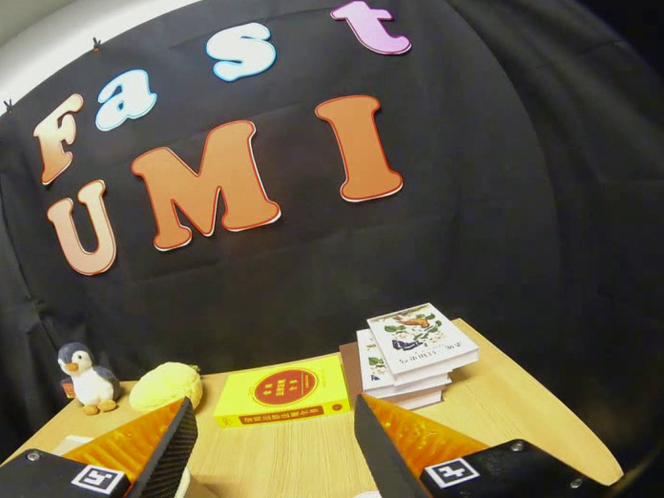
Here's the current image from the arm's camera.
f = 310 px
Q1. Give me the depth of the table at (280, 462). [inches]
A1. About 14.7 inches

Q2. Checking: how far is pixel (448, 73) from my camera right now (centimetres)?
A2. About 74.3 centimetres

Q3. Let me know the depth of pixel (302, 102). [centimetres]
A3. About 74.1 centimetres

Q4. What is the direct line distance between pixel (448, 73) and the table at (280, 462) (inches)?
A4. About 44.4 inches

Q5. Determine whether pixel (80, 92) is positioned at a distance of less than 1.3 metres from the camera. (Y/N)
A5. Y

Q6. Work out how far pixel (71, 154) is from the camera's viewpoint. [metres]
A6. About 0.722 metres

